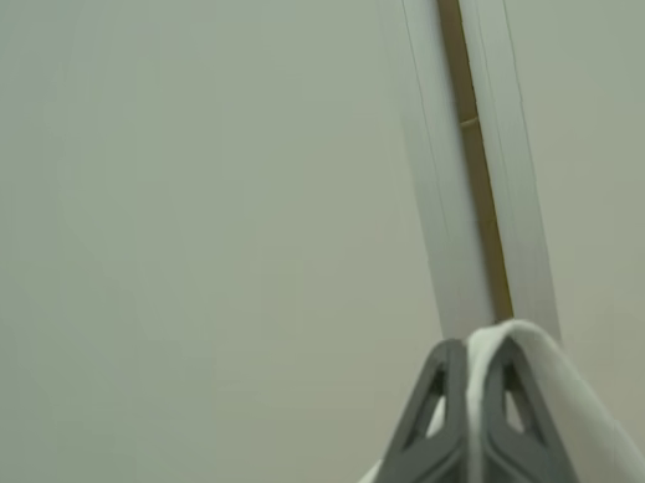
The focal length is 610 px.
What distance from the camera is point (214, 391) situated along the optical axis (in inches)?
22.22

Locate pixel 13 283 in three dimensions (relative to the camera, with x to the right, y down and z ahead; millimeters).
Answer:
(-318, 47, 711)

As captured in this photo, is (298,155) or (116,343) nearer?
(298,155)

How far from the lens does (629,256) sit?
369mm

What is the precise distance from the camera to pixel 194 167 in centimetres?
56.7

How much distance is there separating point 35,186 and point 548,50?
1.713ft

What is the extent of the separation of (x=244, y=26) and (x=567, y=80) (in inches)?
10.60

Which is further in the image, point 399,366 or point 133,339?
point 133,339

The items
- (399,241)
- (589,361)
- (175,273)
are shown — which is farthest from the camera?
(175,273)

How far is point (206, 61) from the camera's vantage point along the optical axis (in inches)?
21.88

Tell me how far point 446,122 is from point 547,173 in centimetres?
8.5

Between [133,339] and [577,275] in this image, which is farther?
[133,339]

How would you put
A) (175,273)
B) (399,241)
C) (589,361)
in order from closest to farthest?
(589,361), (399,241), (175,273)

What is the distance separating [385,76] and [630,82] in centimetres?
17.3

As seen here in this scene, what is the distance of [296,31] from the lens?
50.5 cm

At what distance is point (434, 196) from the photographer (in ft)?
1.450

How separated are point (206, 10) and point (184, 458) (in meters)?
0.396

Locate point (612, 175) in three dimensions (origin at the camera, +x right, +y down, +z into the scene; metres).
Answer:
(0.187, -0.045, 0.376)

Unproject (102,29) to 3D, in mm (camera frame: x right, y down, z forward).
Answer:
(-194, -191, 625)

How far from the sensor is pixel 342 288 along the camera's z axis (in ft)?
1.595

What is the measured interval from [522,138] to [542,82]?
0.039 meters

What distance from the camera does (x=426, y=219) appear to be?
44.4 cm

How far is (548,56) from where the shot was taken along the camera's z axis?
400 mm
